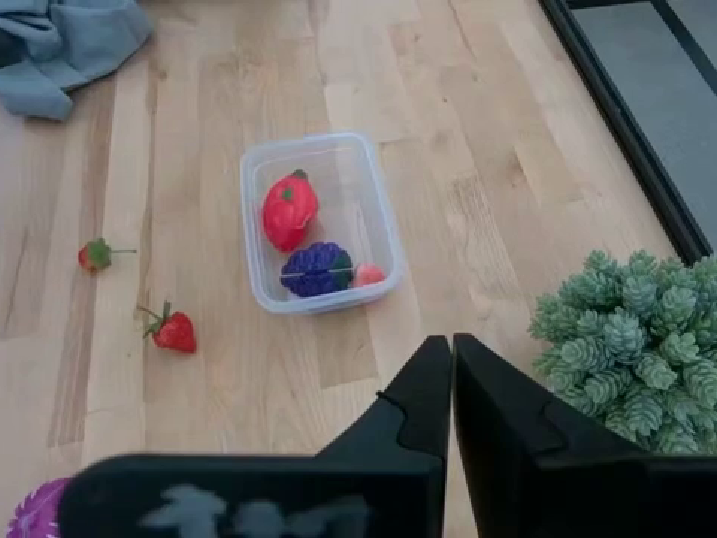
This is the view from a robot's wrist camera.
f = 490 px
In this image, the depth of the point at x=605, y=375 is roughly 28cm.
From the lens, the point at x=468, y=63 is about 57cm away.
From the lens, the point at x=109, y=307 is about 45cm away.
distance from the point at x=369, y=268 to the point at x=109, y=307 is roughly 23cm
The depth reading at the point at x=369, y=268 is 41cm.
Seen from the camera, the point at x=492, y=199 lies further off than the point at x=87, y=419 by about 8cm.
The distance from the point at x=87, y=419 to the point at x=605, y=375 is 39cm.
